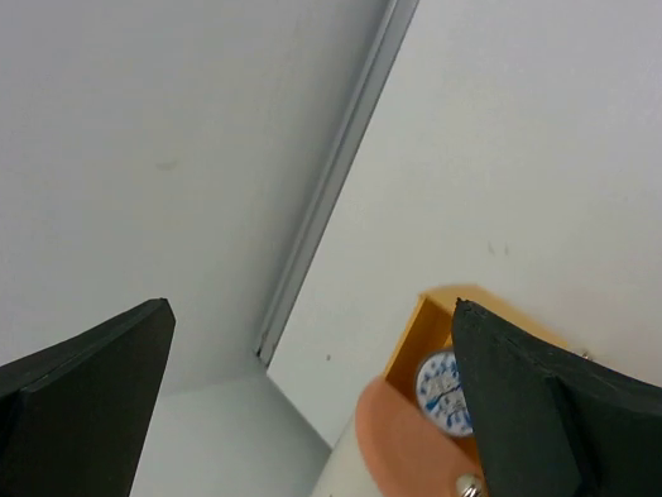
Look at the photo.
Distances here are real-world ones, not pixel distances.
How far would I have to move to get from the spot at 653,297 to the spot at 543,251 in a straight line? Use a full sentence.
The actual distance between the spot at 653,297 and the spot at 543,251 is close to 9.9 cm.
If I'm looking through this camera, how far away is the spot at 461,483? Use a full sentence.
From where the picture was taken, the spot at 461,483 is about 30.4 cm away.
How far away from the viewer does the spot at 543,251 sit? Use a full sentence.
Relative to the camera, the spot at 543,251 sits at a depth of 47.4 cm.
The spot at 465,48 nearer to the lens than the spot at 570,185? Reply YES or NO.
NO.
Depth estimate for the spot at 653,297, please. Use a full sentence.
The spot at 653,297 sits 41.2 cm from the camera.
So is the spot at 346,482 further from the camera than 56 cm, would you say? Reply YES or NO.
NO.
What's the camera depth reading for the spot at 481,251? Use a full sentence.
The spot at 481,251 appears at a camera distance of 51.7 cm.
